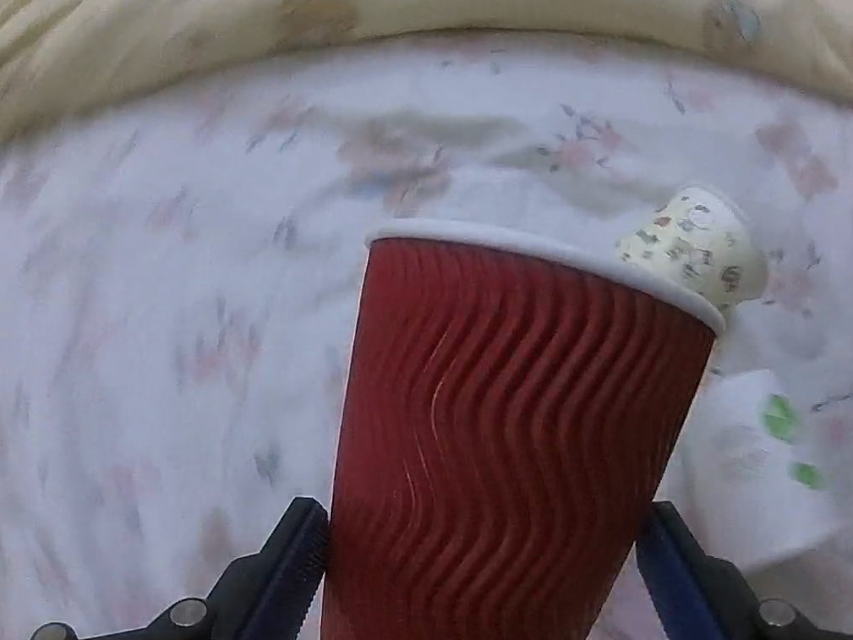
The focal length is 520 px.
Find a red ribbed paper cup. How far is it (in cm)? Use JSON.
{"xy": [522, 385], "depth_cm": 8.2}
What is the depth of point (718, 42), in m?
0.278
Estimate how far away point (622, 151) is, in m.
0.281
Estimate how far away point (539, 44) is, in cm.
30.2
